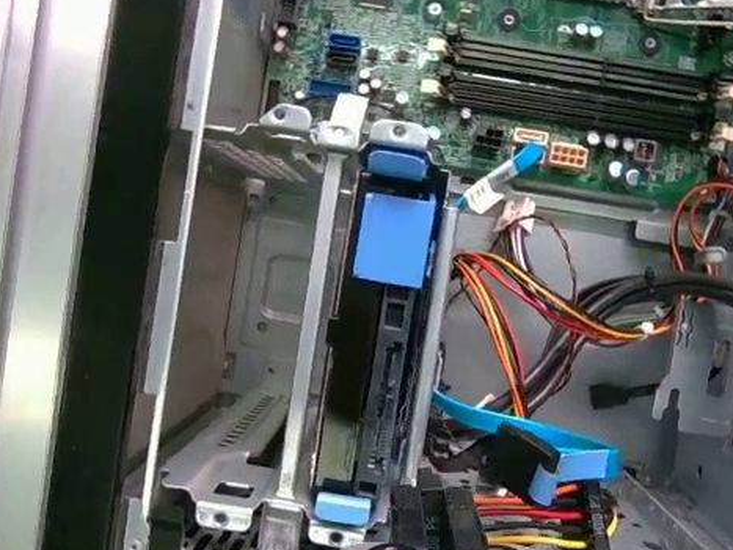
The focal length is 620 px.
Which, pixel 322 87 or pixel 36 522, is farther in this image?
pixel 36 522

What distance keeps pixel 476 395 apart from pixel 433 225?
17.4 centimetres

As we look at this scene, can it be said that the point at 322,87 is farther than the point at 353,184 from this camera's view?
Yes

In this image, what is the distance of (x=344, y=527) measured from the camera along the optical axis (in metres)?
0.191

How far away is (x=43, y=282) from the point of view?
0.358 metres

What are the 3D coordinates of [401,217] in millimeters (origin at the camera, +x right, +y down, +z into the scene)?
(11, -17, 187)

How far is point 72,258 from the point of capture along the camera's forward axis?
1.160 feet

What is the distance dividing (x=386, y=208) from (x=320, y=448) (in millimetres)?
78

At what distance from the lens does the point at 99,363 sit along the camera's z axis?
0.177 m

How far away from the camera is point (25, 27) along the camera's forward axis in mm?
352

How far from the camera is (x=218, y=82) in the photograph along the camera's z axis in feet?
0.871

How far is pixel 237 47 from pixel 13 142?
16.1cm

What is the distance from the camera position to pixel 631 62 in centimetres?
31.5

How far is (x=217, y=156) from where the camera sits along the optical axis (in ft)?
0.861

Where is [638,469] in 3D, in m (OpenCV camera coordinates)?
(0.152, 0.109, 0.340)

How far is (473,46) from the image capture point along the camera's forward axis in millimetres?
317

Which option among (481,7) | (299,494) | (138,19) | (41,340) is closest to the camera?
(138,19)

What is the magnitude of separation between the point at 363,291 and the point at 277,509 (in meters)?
0.073

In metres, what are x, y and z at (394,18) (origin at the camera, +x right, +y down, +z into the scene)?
(0.015, -0.135, 0.325)

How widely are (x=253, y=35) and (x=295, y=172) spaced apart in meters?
0.072

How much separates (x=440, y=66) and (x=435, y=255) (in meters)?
0.150

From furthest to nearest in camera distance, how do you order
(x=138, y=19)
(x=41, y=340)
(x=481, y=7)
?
(x=41, y=340) > (x=481, y=7) > (x=138, y=19)

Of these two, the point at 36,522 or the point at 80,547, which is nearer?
the point at 80,547
